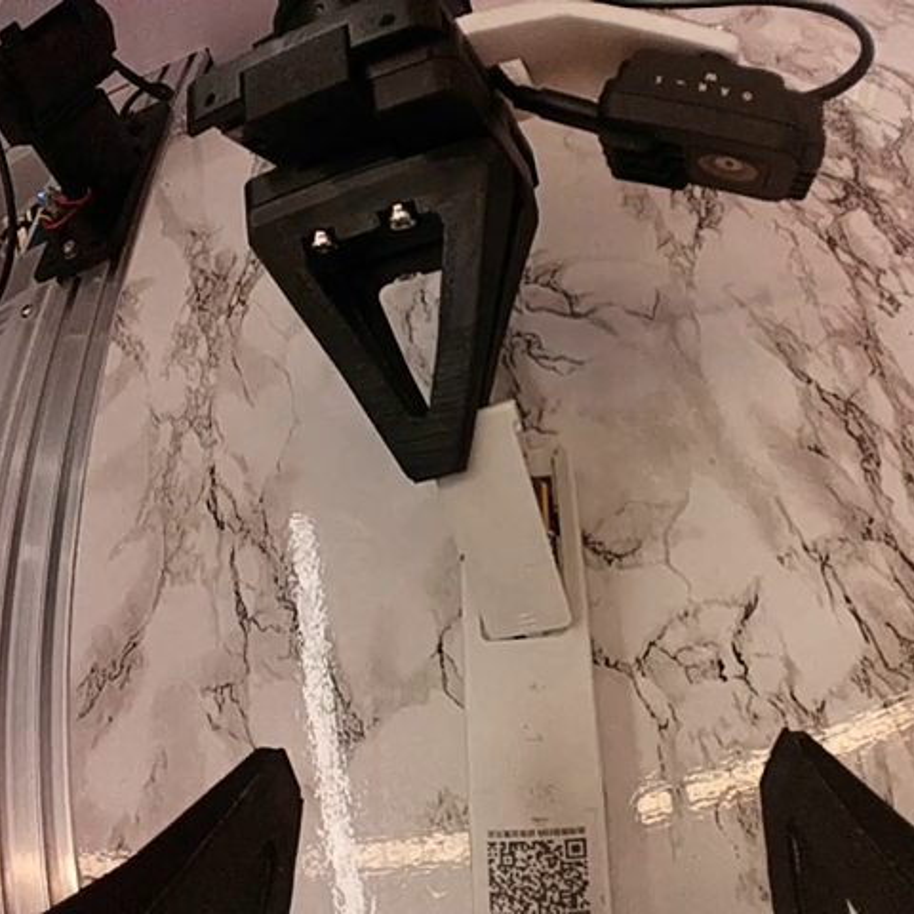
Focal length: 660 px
The left-right offset of the QR code label with respect to the end effector is 2 mm to the right.
Measured along the approach axis, the fingertips are short of the QR code label by 20 mm.
In the end effector frame, the vertical misalignment between the approach axis and the QR code label is 69 mm down.
